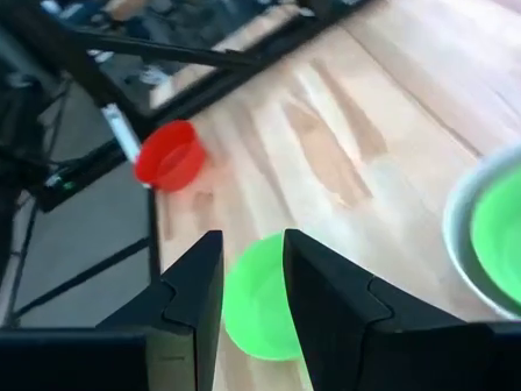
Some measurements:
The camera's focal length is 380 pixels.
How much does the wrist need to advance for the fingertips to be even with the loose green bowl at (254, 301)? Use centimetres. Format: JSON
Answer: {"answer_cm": 22.8}
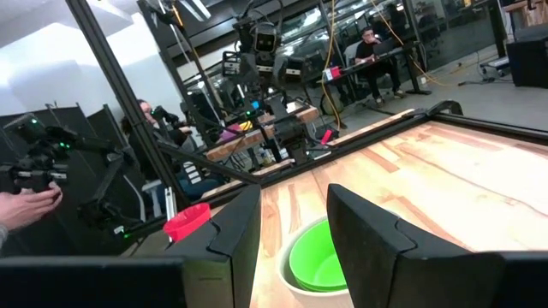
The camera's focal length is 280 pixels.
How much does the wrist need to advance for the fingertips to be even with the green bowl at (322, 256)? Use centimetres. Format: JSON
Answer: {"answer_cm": 18.3}
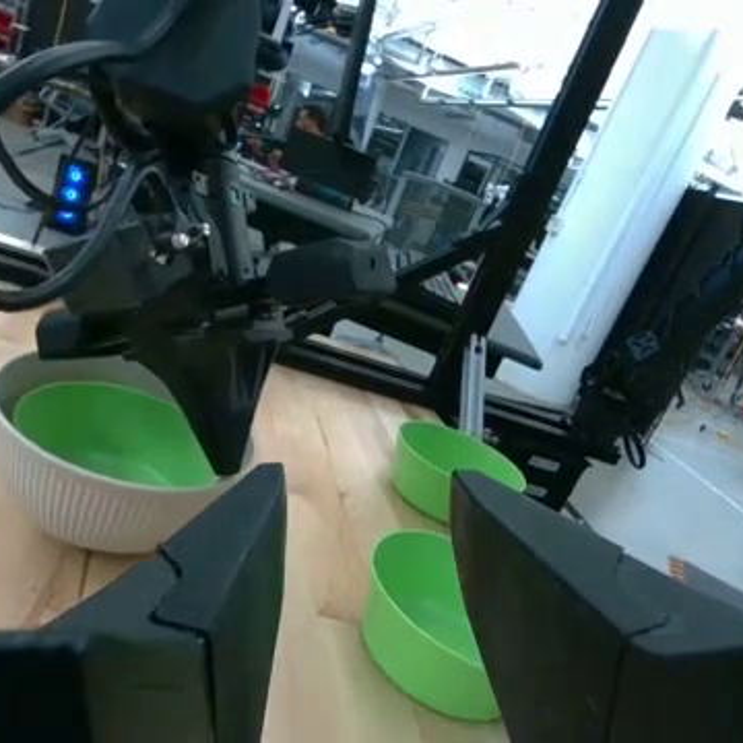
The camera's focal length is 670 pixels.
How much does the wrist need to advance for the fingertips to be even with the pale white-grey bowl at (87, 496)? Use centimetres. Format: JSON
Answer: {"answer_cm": 18.3}
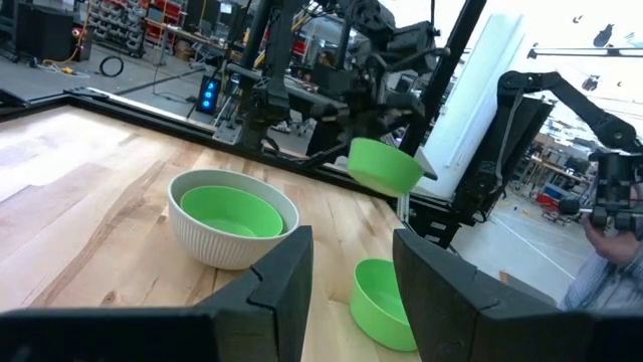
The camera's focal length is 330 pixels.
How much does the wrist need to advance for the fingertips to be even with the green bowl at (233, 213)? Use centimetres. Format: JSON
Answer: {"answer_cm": 29.9}
